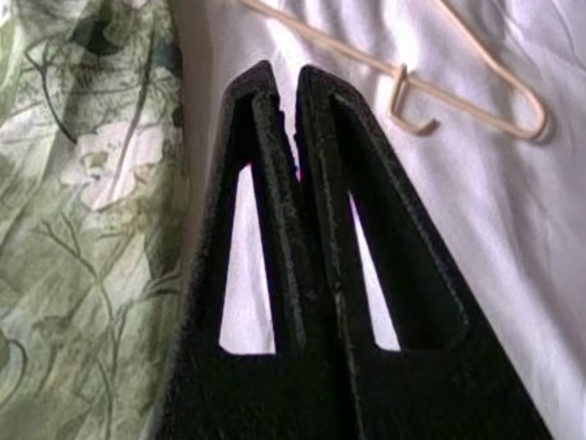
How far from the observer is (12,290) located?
1.068 feet

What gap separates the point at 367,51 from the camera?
1.352ft

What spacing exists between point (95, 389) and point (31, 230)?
0.075 meters

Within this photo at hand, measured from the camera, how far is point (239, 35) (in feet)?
1.346

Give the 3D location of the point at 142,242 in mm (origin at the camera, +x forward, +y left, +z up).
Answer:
(339, 61, -8)

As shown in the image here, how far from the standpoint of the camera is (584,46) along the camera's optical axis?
0.428m

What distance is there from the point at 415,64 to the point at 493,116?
45 millimetres

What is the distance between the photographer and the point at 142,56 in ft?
1.246

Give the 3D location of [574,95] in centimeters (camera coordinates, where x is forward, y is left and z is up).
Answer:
(41.2, -13.6, 6.1)

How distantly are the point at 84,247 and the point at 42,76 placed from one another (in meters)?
0.087

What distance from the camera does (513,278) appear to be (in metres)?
0.357

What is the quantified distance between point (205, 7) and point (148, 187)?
0.383 feet

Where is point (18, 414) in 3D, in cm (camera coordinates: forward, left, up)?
(30.6, 10.0, -7.0)

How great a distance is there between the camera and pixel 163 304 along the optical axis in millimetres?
328

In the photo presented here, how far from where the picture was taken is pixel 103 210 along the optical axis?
1.147 feet

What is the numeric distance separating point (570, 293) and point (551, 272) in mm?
11

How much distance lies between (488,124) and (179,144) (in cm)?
14.5

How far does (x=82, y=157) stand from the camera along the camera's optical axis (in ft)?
1.192
